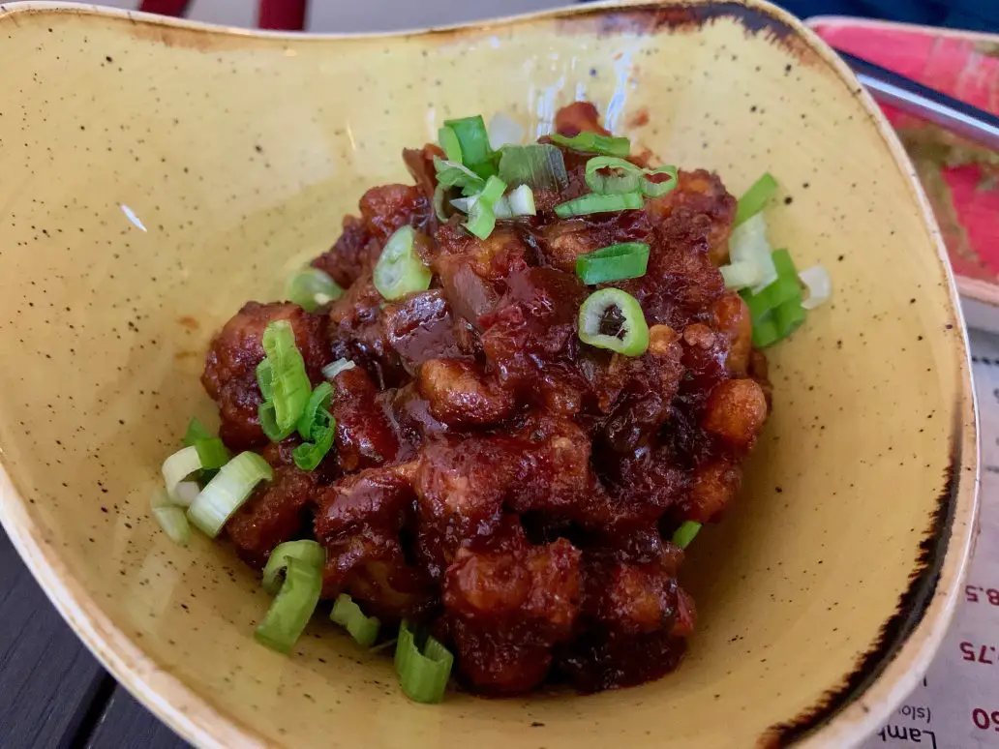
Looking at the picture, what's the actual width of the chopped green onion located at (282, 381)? ~0.4 in
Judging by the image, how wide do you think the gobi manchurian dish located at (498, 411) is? ~4.6 in
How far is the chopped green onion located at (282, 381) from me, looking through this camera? ~6.7 in
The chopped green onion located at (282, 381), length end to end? ~0.8 in
